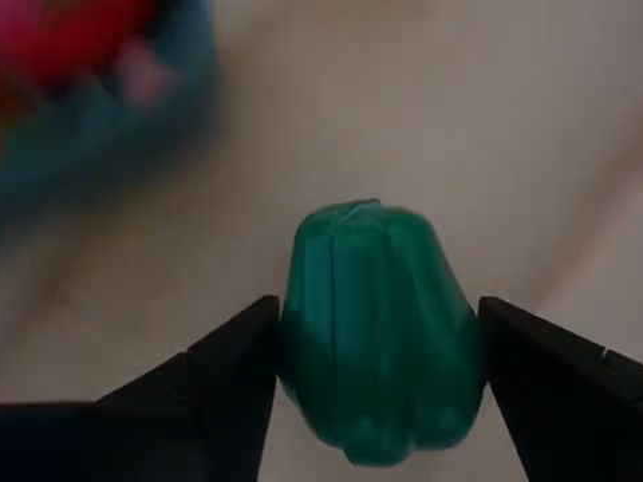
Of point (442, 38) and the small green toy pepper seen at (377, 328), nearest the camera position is the small green toy pepper seen at (377, 328).
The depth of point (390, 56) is 15.2 cm.
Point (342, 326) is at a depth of 8.6 cm.
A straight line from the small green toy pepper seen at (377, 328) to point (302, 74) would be 10.2 cm long.
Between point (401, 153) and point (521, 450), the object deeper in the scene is point (401, 153).
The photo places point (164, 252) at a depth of 14.6 cm.
